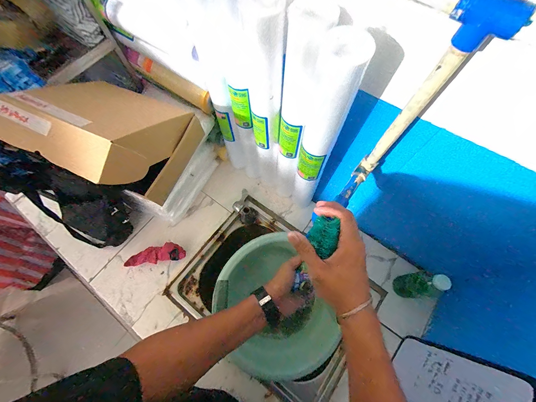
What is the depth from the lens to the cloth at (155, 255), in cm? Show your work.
Edges: (123, 263), (186, 252)
Physical span across the view: about 17.9 cm
Span in the image = sqrt((186 - 123)^2 + (263 - 252)^2) = 64 px
Focal length: about 230 px
Depth = focal length * physical span / span in the image = 230 * 17.9 / 64 = 64.3 cm
